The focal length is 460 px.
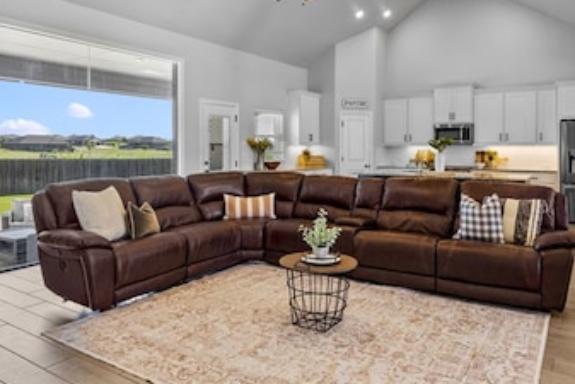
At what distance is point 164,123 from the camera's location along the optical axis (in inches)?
274

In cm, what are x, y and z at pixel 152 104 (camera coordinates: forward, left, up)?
(687, 205, 135)

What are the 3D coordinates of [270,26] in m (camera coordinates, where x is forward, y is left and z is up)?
(7.41, 0.29, 2.78)

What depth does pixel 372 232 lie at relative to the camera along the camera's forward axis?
4.44m

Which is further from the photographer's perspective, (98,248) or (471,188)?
(471,188)

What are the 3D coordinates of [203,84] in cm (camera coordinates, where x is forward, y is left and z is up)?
(707, 131, 171)

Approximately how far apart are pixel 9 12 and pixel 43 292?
2.90m

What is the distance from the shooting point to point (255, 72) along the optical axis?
26.5ft

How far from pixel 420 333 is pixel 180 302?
6.29ft

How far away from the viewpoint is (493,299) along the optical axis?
378cm

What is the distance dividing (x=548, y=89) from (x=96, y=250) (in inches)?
297

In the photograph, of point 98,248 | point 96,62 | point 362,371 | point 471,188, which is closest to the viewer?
point 362,371

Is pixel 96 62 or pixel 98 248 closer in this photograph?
pixel 98 248

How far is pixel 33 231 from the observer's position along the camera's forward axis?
5.38 metres

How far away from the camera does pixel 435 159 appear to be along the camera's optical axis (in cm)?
851

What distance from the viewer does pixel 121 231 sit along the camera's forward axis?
423 centimetres

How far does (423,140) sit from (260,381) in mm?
7064

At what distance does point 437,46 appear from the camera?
8.76 m

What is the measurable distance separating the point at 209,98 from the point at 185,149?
964 mm

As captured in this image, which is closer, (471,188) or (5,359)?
(5,359)

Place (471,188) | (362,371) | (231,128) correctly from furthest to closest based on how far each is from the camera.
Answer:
(231,128) > (471,188) > (362,371)

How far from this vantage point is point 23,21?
15.7 feet

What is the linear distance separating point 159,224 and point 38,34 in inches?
103
